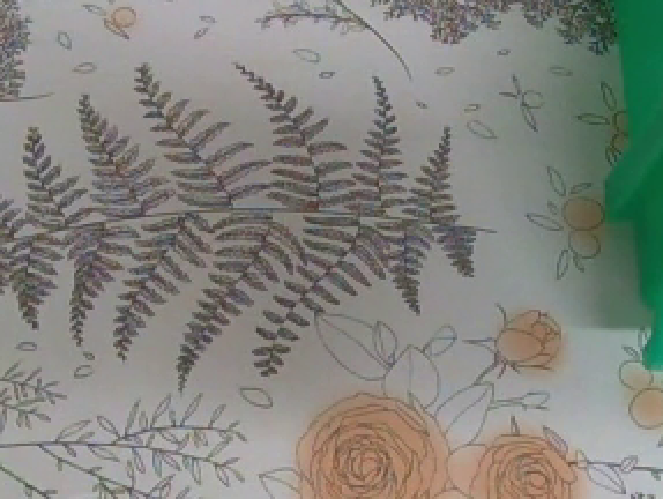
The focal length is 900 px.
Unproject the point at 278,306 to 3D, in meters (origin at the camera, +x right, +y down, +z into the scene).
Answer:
(-0.014, 0.016, 0.257)

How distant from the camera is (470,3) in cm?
29.7

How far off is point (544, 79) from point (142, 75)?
12.7cm

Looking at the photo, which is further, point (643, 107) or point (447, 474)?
point (643, 107)

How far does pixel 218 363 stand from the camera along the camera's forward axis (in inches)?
9.87

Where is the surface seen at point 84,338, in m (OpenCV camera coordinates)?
(-0.066, 0.024, 0.253)

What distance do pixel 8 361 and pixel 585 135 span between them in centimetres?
18.2

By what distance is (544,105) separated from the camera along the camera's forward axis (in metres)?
0.283

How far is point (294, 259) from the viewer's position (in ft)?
0.861

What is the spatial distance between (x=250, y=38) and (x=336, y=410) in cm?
12.2

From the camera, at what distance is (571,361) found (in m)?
0.252

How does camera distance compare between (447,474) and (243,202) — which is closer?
(447,474)

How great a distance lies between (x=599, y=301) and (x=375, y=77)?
9.9cm

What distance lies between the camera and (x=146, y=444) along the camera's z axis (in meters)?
0.242

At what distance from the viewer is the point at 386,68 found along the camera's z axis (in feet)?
0.942

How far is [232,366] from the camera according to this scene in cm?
25.1

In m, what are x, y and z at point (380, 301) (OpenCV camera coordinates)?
(0.014, 0.015, 0.258)

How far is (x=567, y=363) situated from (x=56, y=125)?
0.166m

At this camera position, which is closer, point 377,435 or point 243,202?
point 377,435

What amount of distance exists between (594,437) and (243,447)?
9.6 centimetres

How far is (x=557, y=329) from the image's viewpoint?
25.5 cm
